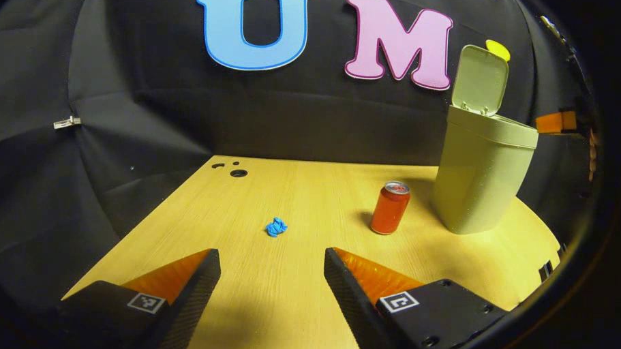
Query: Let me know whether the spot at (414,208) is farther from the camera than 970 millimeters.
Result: nope
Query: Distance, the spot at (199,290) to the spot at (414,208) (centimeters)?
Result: 55.5 centimeters
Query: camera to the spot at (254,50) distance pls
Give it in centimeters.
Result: 48.4 centimeters
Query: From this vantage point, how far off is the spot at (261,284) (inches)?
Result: 11.4 inches
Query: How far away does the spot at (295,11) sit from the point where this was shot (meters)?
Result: 0.427 meters
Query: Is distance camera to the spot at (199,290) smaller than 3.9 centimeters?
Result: nope
